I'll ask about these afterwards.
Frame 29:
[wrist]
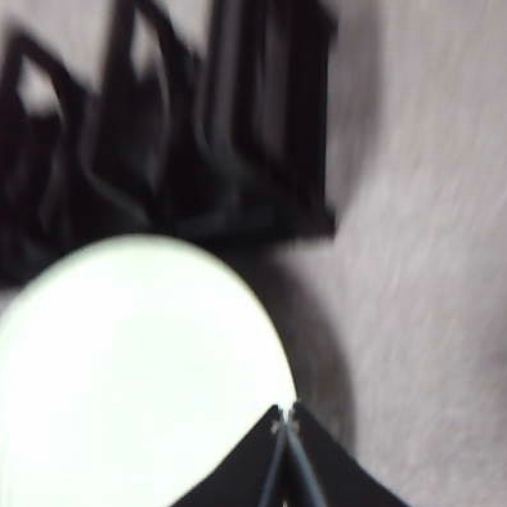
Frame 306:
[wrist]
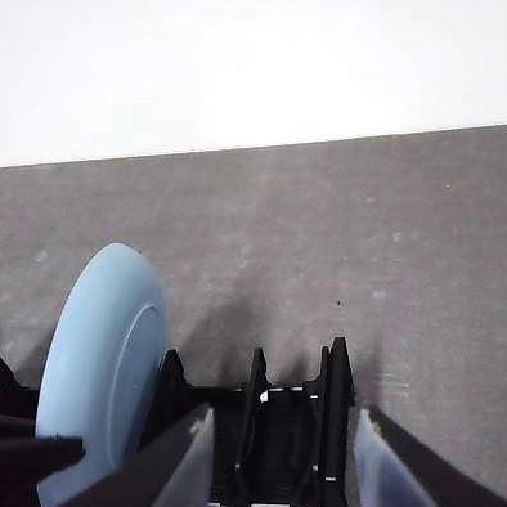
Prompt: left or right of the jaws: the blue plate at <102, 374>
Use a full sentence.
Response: To center on the blue plate at <102, 374>, the arm must translate left.

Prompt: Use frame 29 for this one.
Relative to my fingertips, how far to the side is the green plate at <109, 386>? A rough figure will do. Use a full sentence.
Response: The TCP must translate sideways to align with the green plate at <109, 386>, by 8 cm to the left.

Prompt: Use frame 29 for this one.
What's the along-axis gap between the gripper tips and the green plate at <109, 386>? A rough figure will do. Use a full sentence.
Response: The green plate at <109, 386> lies ahead of the gripper tips, along the gripper axis, by 13 cm.

